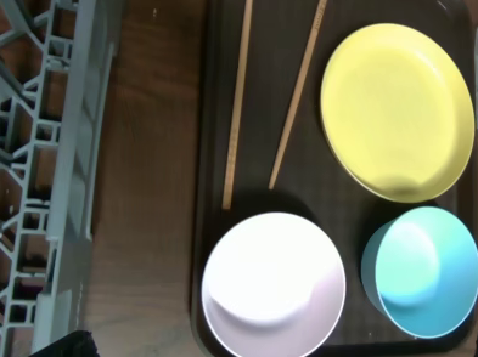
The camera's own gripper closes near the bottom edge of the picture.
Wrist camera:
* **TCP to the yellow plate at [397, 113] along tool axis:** 34.8 centimeters
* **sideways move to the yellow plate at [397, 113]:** 12.3 centimeters right
